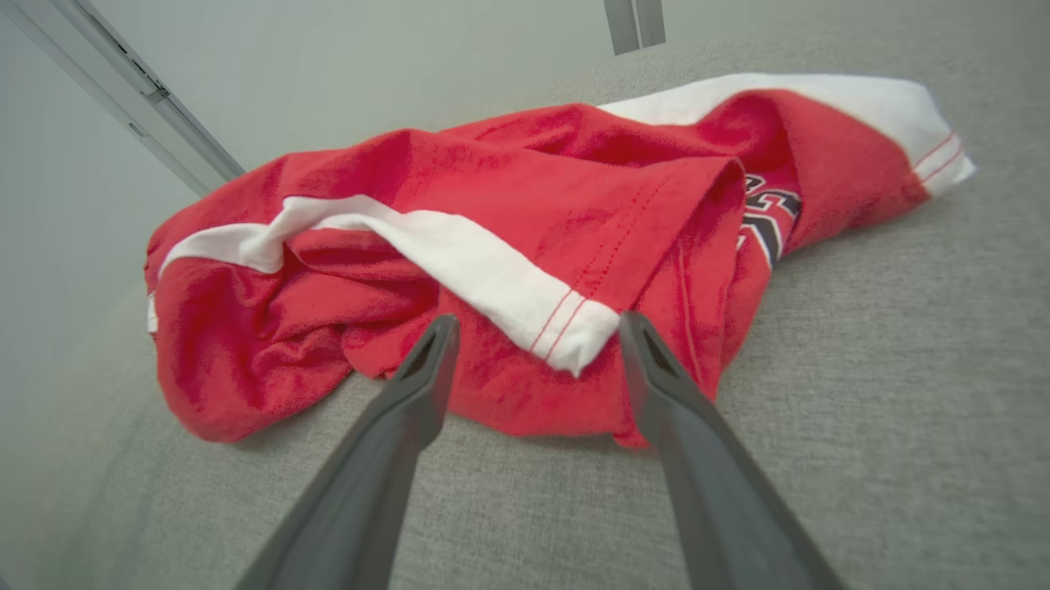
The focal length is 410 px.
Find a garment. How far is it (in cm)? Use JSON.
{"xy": [537, 220], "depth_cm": 13.2}
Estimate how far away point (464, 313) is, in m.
0.134
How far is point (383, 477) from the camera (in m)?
0.066
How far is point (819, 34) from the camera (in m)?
0.236
